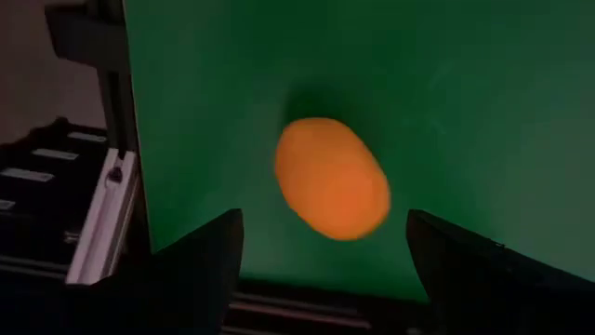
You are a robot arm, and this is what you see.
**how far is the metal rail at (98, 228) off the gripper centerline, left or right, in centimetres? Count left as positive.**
15.2

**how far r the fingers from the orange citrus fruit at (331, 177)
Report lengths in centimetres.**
4.1

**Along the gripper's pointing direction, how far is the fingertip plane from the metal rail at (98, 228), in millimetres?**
86

